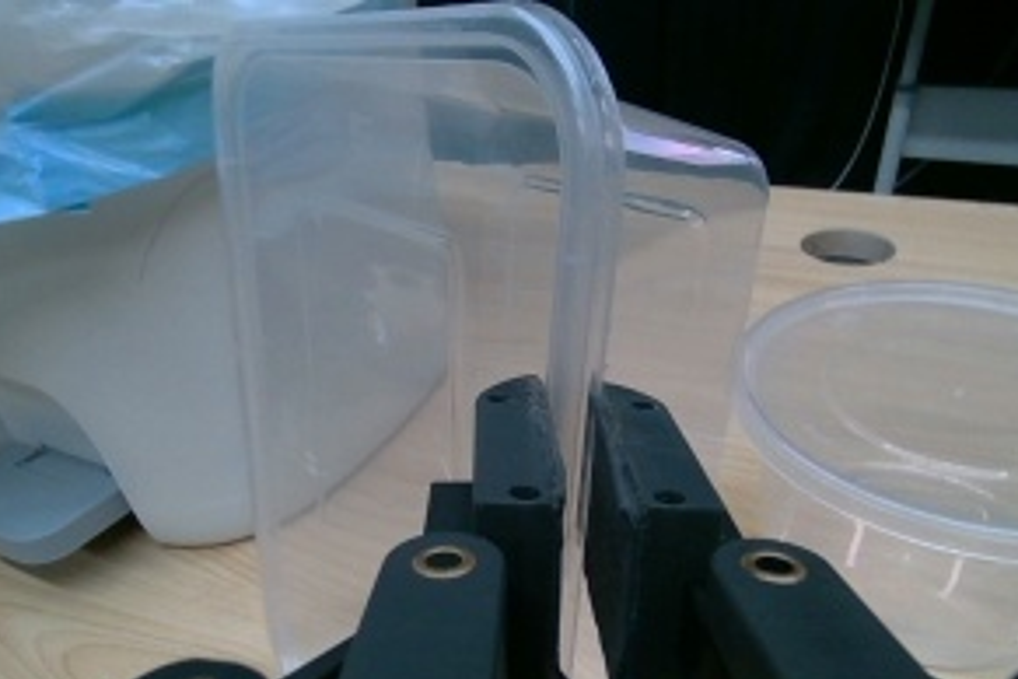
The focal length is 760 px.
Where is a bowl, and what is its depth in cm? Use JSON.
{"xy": [942, 393], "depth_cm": 23.7}
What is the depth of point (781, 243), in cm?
43.4
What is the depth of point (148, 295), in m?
0.211
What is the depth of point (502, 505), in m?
0.079
